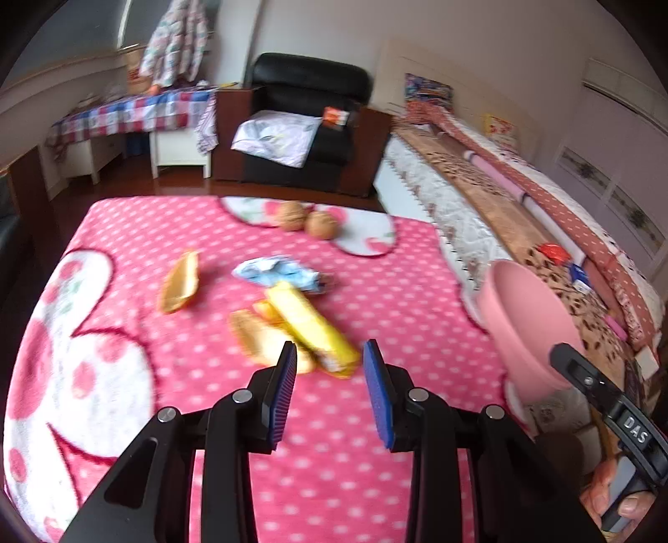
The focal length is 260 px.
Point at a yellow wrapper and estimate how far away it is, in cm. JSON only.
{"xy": [311, 324], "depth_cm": 19.7}
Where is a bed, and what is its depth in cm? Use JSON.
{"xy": [522, 208], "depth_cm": 67.4}
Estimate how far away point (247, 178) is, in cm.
127.8
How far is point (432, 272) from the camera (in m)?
0.310
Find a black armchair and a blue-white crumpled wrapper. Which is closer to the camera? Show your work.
Black armchair: at (330, 148), depth: about 118.9 cm
Blue-white crumpled wrapper: at (278, 271), depth: about 22.7 cm
Compare the depths: 22.7 < 118.9
Closer: blue-white crumpled wrapper
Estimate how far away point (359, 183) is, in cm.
138.6
